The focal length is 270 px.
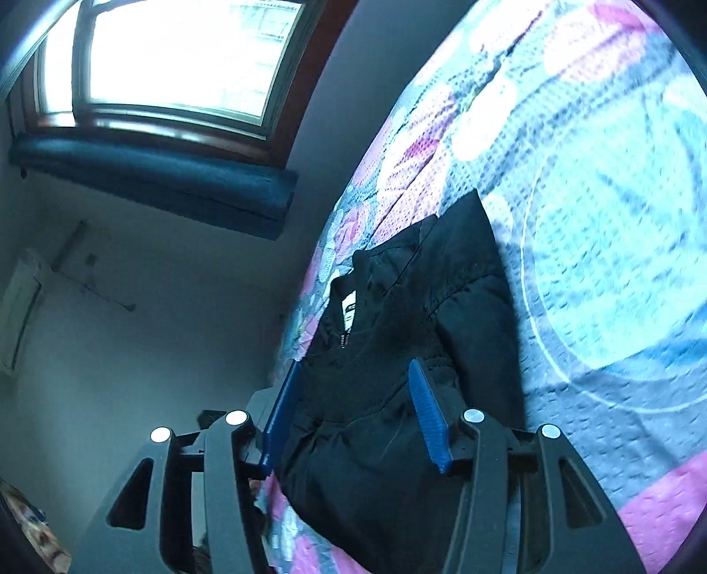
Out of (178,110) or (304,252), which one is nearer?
(178,110)

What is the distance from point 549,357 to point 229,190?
86.5 centimetres

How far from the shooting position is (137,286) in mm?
1088

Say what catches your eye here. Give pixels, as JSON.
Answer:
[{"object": "air conditioner", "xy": [17, 304]}, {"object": "quilt", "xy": [596, 220]}, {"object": "window", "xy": [176, 58]}]

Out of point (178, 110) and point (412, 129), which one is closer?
point (412, 129)

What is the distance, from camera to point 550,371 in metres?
0.098

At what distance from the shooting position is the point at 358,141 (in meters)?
0.682

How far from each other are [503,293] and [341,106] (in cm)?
70.1

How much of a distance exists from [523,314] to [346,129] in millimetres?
725

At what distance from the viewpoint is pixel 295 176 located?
80.8 cm

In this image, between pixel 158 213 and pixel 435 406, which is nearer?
pixel 435 406

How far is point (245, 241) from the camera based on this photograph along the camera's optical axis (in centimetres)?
111.7

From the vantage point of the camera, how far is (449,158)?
0.743 feet

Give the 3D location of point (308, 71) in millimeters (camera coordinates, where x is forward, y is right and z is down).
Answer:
(508, -124, -581)

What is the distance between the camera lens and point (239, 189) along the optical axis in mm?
731

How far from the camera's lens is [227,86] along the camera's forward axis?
0.623m

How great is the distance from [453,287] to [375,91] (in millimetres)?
648

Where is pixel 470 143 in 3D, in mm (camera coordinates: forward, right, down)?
(194, 99, -135)
